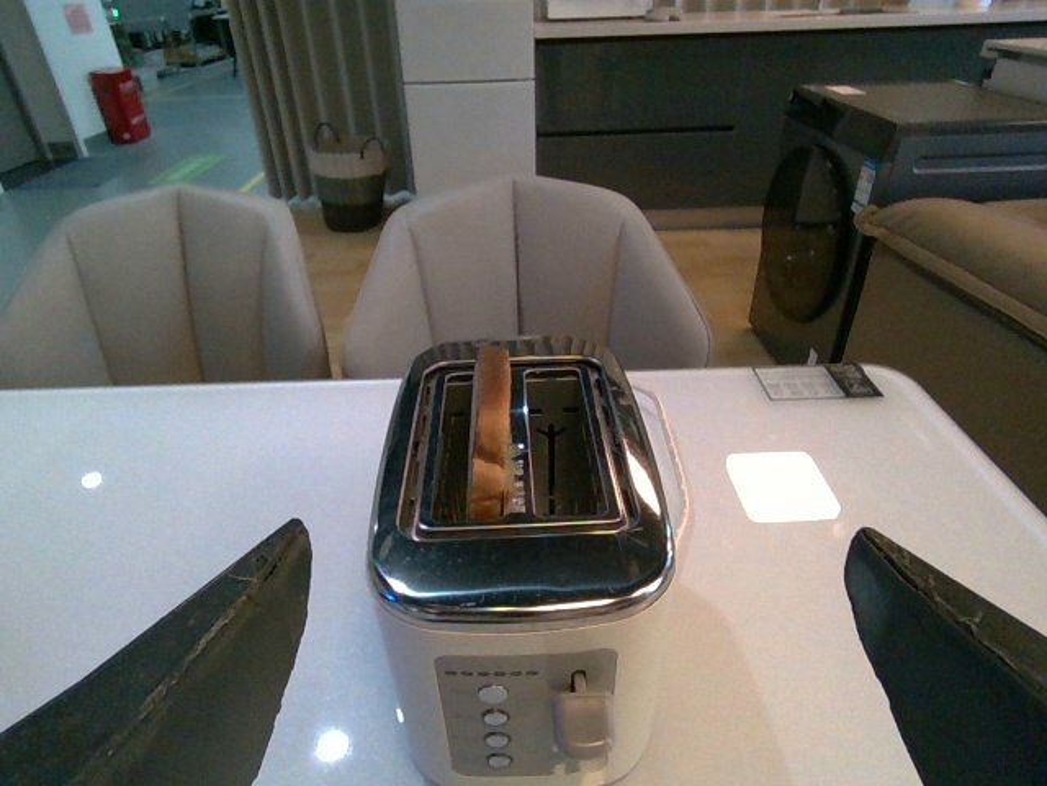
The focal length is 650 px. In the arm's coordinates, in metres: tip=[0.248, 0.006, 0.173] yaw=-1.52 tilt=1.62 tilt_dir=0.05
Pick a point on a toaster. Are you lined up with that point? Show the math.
Toaster: at (516, 575)
Going straight down, the gripper lands: below the image
Gap right in the image ≈ -0.016 m
Gap up in the image ≈ 0.144 m
Image right, in the arm's axes = (cos(yaw), sin(yaw)) = (cos(-1.52), sin(-1.52)) = (0.051, -0.999)
Image up, in the arm's axes = (-sin(yaw), cos(yaw)) = (0.999, 0.051)
Move = gap right · image right + gap up · image up = -0.016 · (0.051, -0.999) + 0.144 · (0.999, 0.051) = (0.143, 0.023) m
Target = tip + move = (0.248, 0.006) + (0.143, 0.023) = (0.391, 0.029) m
Distance to move = √(0.143² + 0.023²) = 0.145 m
Lined up (within 0.02 m)? 0.145 ≥ 0.02, so no
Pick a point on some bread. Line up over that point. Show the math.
Bread: at (489, 431)
Going straight down, the gripper lands: below the image
Gap right in the image ≈ -0.029 m
Gap up in the image ≈ 0.218 m
Image right, in the arm's axes = (cos(yaw), sin(yaw)) = (cos(-1.52), sin(-1.52)) = (0.051, -0.999)
Image up, in the arm's axes = (-sin(yaw), cos(yaw)) = (0.999, 0.051)
Move = gap right · image right + gap up · image up = -0.029 · (0.051, -0.999) + 0.218 · (0.999, 0.051) = (0.216, 0.040) m
Target = tip + move = (0.248, 0.006) + (0.216, 0.040) = (0.464, 0.046) m
Distance to move = √(0.216² + 0.040²) = 0.220 m
Lined up already (within 0.02 m)? 0.220 ≥ 0.02, so no
